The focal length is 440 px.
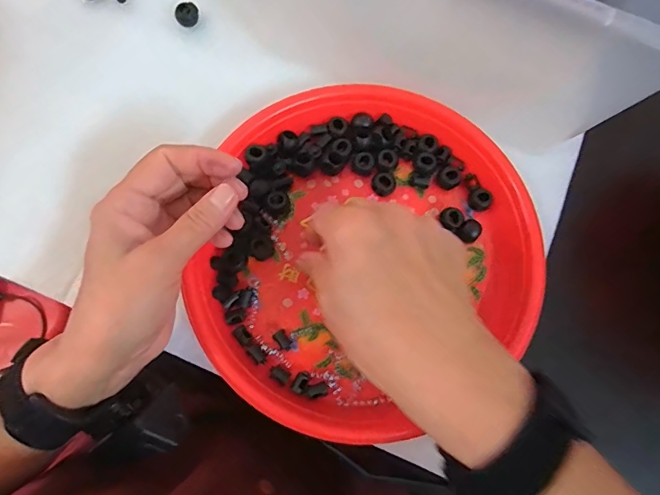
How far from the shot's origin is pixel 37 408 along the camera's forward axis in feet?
0.753

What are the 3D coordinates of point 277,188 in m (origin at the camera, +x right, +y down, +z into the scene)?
(-0.038, -0.043, 0.323)

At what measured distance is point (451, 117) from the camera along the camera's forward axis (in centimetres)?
33.1

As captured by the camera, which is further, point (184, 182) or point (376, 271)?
point (184, 182)

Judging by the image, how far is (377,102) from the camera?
333 mm

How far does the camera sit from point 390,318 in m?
0.190

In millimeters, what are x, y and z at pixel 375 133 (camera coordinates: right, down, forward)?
(33, -84, 327)

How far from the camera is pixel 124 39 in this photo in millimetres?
360

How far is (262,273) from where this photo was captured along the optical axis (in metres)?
0.314

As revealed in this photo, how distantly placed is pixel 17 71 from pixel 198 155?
0.217 meters

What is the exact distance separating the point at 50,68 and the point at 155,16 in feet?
0.306

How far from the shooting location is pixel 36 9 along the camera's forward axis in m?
0.363

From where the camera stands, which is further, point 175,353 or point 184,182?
point 175,353

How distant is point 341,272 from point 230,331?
12.6cm

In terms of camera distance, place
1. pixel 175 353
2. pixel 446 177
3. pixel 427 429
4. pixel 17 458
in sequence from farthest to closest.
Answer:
pixel 446 177, pixel 175 353, pixel 17 458, pixel 427 429

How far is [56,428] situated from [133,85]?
25.4 cm

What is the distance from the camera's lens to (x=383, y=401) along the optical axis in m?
0.297

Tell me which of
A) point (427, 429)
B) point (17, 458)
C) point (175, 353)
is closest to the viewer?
point (427, 429)

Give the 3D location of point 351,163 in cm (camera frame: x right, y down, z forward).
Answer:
(1.6, -6.4, 33.3)

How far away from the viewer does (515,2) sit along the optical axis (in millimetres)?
228

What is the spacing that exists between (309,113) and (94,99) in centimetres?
17.2

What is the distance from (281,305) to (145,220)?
110 mm

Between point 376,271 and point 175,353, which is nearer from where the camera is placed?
point 376,271
